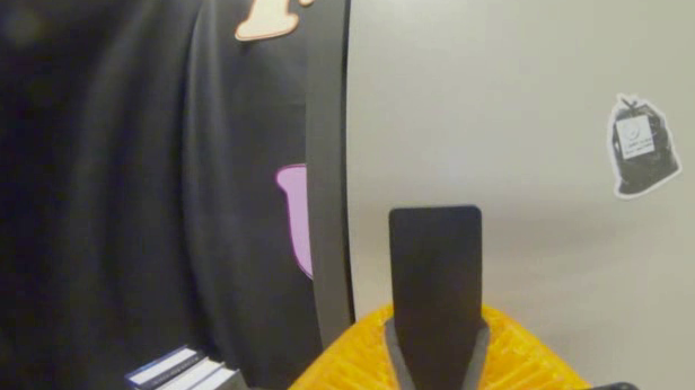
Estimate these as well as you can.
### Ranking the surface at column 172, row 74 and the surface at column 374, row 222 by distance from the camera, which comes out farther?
the surface at column 172, row 74

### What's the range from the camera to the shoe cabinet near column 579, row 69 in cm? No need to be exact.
13 cm

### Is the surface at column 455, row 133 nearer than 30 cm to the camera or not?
yes

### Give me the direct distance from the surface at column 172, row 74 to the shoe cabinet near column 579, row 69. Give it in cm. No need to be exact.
87 cm

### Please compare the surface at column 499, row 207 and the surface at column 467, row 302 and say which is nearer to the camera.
the surface at column 467, row 302

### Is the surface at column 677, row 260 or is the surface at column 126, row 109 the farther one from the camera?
the surface at column 126, row 109

